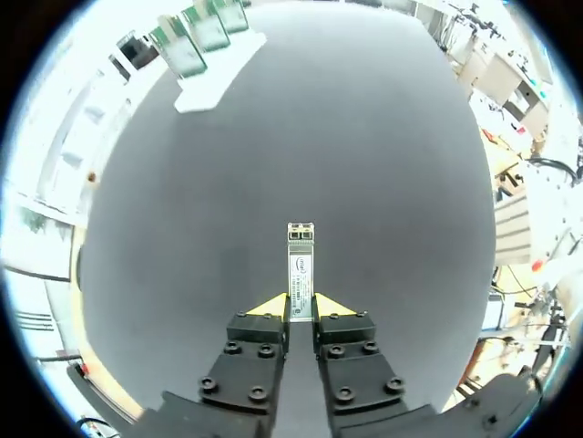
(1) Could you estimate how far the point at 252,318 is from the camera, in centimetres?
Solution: ~8.2 cm.
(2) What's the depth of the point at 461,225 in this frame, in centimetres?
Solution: ~13.9 cm.
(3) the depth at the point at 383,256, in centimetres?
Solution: ~14.4 cm.
